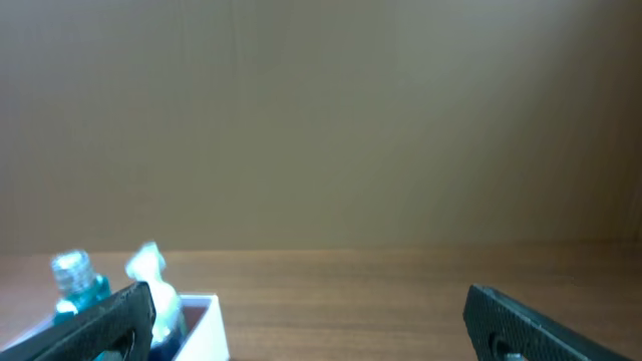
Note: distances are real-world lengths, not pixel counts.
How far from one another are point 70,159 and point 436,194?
0.746 m

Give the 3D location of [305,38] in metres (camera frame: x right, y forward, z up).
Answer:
(-0.022, 0.557, 0.242)

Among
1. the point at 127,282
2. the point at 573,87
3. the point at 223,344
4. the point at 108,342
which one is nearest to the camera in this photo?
the point at 108,342

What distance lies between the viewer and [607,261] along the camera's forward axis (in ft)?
1.820

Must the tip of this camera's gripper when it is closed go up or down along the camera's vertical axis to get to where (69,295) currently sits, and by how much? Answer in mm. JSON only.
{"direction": "down", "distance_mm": 83}

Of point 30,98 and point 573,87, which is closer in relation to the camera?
point 573,87

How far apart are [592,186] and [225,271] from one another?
2.294 feet

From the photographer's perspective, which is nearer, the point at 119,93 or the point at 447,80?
the point at 447,80

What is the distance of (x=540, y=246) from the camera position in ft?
2.036

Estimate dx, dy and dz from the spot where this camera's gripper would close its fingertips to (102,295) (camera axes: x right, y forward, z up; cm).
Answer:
(-23.2, 25.3, -9.0)

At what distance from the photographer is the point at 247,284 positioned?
572 mm

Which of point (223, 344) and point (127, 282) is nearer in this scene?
point (223, 344)

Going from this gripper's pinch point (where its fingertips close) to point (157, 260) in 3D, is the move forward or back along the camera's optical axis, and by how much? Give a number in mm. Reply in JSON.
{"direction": "forward", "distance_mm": 242}

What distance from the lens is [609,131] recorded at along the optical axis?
560mm

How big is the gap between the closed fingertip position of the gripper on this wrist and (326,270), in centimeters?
51.8

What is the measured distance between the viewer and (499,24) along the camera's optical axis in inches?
20.64

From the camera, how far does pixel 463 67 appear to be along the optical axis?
21.64 inches

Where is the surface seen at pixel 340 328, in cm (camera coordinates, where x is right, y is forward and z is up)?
(3.1, 45.1, -20.7)

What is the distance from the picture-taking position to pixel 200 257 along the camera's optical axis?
0.678 m

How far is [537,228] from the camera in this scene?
0.624m

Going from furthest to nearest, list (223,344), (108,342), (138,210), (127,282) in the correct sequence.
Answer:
(138,210) → (127,282) → (223,344) → (108,342)

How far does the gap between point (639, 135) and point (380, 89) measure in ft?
1.486

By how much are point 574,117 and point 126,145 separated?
83.4 centimetres

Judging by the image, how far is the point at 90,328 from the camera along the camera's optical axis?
0.067m

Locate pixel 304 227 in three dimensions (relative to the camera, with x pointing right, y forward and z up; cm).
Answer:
(-2.8, 66.7, -9.8)

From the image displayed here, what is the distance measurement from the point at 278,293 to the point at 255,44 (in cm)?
42.8

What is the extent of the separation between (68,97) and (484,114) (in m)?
0.783
